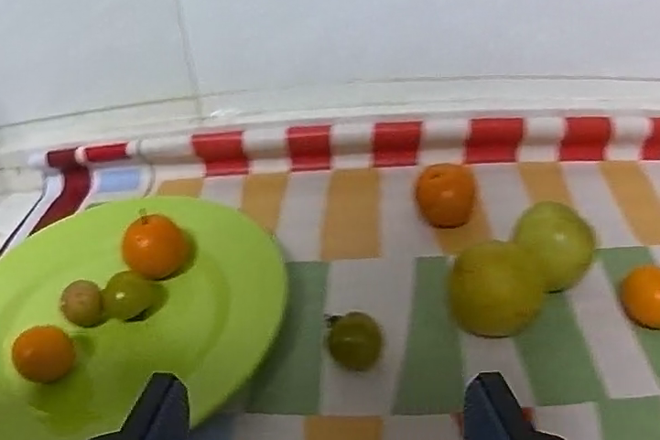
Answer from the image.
- Is the small dark-green fruit at (355, 340) narrow enough relative to a 4 centimeters gripper opening?
Options: No | Yes
- Yes
- Horizontal centring check: should the lime-green plate at (227, 334) move left or right, with the camera held still?
Options: right | left
- right
- For the lime-green plate at (227, 334), the stationary target, which direction must the small dark-green fruit at (355, 340) be moved horizontally in the image?
Options: right | left
- left
